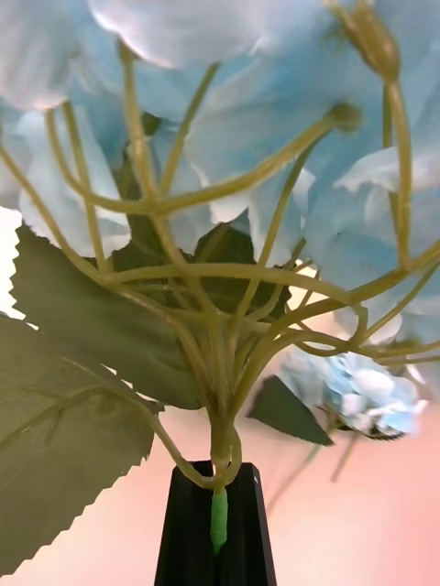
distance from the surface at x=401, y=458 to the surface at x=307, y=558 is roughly 17.8 cm
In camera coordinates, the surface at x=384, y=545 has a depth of 48.4 cm.
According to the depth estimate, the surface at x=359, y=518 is 47.1 cm from the camera.
